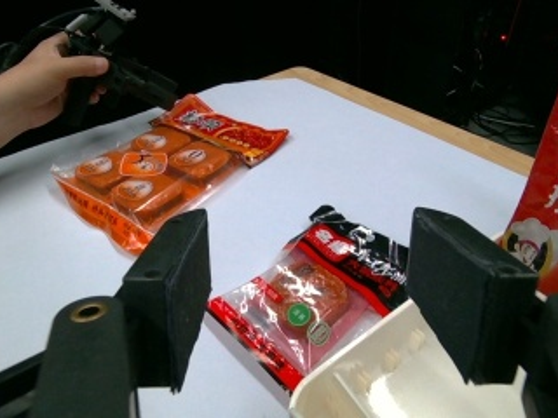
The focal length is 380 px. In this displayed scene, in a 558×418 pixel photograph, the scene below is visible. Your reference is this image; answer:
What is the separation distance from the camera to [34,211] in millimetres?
417

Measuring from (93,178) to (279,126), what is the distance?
250 millimetres

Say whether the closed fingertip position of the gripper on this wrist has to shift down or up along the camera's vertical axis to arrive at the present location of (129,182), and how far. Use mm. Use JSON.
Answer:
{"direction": "up", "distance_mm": 35}

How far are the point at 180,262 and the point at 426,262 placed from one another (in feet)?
0.192

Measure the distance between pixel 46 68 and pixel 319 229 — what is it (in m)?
0.355

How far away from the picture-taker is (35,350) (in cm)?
28.6

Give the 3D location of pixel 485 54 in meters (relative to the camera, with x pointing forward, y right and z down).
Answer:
(1.772, 0.970, -0.725)

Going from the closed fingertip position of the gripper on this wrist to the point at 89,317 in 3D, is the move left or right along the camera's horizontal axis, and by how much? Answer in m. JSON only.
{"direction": "left", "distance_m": 0.041}

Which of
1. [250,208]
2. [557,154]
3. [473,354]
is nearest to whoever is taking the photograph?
[473,354]

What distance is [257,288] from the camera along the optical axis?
0.960ft

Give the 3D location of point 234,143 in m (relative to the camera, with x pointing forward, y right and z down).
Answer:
(0.483, -0.057, -0.083)

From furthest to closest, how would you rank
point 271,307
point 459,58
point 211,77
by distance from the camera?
point 459,58 > point 211,77 > point 271,307

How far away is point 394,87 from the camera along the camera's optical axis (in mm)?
1665

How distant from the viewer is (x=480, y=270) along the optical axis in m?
0.072

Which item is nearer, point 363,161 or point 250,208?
point 250,208

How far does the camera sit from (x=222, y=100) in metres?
0.607

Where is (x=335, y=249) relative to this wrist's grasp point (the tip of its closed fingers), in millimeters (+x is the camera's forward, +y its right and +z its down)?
(220, 41, 29)

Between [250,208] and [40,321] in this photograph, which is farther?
[250,208]

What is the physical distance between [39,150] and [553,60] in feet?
5.843

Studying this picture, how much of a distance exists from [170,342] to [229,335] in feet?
0.741

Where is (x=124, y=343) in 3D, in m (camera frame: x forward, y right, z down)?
(0.058, -0.024, 0.021)

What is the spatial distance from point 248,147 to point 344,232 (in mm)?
191

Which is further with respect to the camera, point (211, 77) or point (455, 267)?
point (211, 77)

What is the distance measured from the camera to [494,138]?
67.28 inches

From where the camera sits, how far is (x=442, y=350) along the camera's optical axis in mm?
262

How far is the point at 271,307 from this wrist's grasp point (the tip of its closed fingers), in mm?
182

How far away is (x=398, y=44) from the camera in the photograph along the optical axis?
1553 mm
